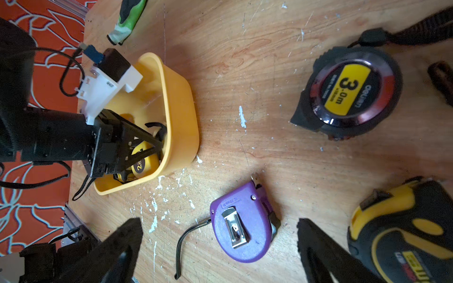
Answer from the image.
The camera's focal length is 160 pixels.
the tape measure at pixel column 150, row 165 L-R distance from jaws: 12.2 centimeters left.
the storage box at pixel column 181, row 117 from gripper fingertips: 14.5 centimeters.
depth of the tape measure at pixel column 150, row 165: 26.6 centimeters.
